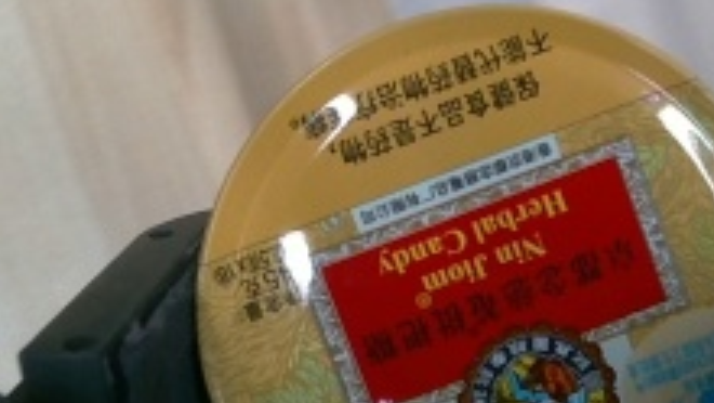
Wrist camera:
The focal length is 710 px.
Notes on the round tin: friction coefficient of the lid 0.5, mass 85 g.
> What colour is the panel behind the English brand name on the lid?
Red
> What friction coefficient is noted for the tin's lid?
0.5
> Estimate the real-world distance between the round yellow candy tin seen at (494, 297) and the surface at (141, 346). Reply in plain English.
Best guess: 3.6 cm.
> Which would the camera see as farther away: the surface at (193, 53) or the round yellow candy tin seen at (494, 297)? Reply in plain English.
The surface at (193, 53), by depth.
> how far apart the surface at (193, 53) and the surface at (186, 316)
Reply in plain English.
Around 15.4 cm.
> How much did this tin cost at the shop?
The photo doesn't show a price, so I can't tell what it cost.
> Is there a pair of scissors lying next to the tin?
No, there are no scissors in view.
